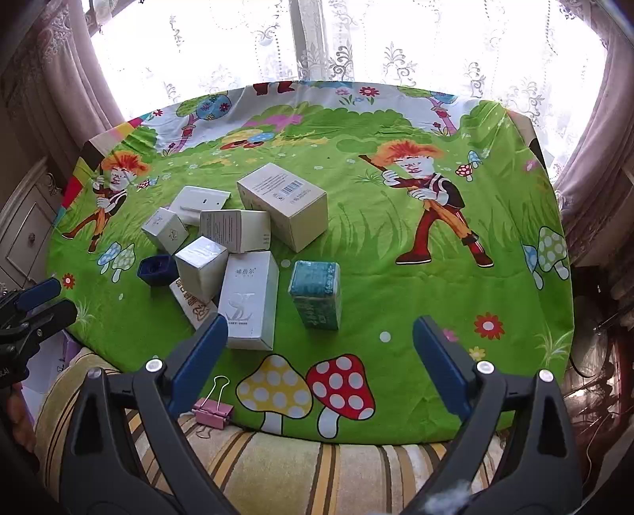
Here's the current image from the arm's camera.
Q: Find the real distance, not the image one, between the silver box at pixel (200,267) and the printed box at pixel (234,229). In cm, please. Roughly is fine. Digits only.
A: 5
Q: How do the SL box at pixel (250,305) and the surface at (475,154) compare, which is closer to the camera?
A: SL box at pixel (250,305)
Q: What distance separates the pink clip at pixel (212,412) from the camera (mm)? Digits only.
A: 145
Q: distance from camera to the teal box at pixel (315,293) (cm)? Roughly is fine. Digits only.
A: 15
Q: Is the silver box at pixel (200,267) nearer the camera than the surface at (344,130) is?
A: yes
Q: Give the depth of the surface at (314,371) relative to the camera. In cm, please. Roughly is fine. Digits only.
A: 18
